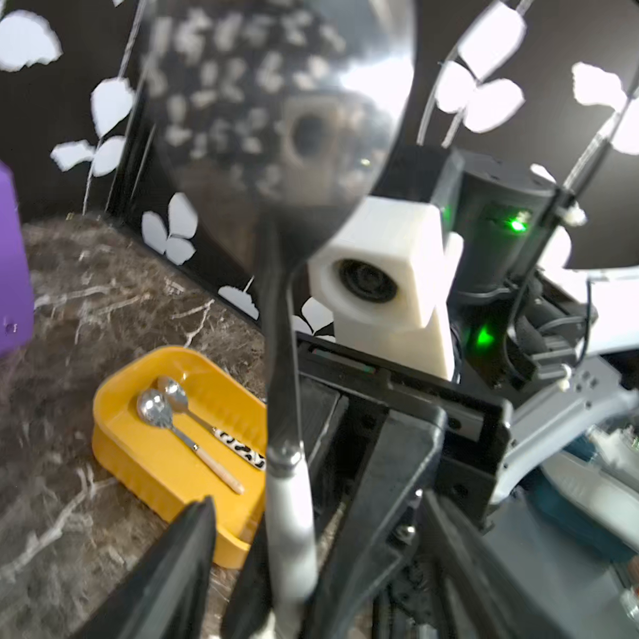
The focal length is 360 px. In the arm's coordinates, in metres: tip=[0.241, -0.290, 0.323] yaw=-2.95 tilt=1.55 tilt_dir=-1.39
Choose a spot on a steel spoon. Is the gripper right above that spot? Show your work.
Steel spoon: at (152, 404)
Going straight down, the gripper lands: below the image
Gap right in the image ≈ -0.074 m
Gap up in the image ≈ 0.281 m
Image right, in the arm's axes = (cos(yaw), sin(yaw)) = (cos(-2.95), sin(-2.95)) = (-0.982, -0.190)
Image up, in the arm's axes = (-sin(yaw), cos(yaw)) = (0.190, -0.982)
Move = gap right · image right + gap up · image up = -0.074 · (-0.982, -0.190) + 0.281 · (0.190, -0.982) = (0.126, -0.262) m
New position = tip + move = (0.241, -0.290) + (0.126, -0.262) = (0.367, -0.552) m
Length of the move = √(0.126² + (-0.262)²) = 0.291 m
Lined up (within 0.02 m)? 0.291 ≥ 0.02, so no
